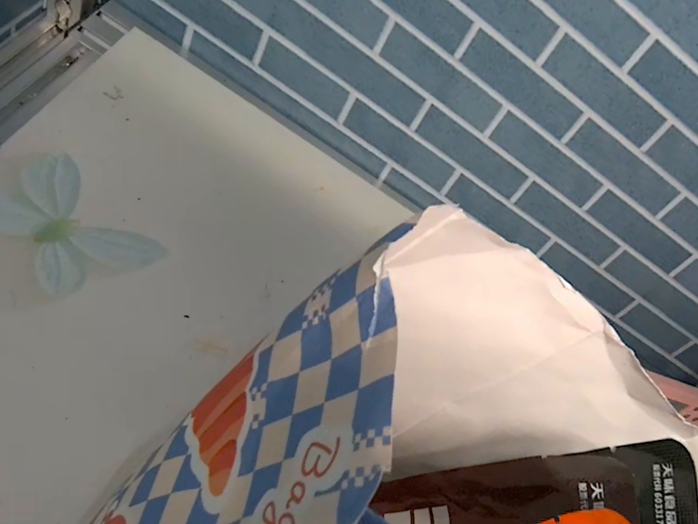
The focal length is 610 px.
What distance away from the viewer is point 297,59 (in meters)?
0.633

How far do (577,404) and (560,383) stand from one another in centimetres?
1.3

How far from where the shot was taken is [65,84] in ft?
1.870

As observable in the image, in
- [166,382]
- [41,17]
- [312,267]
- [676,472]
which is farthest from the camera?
[41,17]

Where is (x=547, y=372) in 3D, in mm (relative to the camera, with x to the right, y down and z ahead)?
(78, 41, 229)

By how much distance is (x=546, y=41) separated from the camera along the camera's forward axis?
538 mm

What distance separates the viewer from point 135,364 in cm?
44.1

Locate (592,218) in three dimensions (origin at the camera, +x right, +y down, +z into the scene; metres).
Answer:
(0.259, -0.042, 0.622)

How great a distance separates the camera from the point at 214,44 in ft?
2.142

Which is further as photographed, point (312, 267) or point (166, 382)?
point (312, 267)

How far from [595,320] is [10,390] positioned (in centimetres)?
34.8

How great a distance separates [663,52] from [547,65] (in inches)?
3.89

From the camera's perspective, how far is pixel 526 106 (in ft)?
1.892

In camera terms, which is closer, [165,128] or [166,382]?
[166,382]

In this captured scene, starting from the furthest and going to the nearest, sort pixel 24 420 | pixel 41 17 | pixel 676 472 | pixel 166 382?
pixel 41 17
pixel 166 382
pixel 24 420
pixel 676 472

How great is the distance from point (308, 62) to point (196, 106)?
0.111 metres

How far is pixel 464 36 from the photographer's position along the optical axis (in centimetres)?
56.3

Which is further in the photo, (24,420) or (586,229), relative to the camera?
(586,229)

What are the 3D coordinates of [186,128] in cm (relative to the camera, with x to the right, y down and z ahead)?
(-13.4, -10.4, 58.6)

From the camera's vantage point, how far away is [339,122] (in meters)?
0.657

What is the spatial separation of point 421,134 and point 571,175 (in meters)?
0.156

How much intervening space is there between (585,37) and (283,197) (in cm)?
29.6

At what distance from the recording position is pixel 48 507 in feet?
1.225
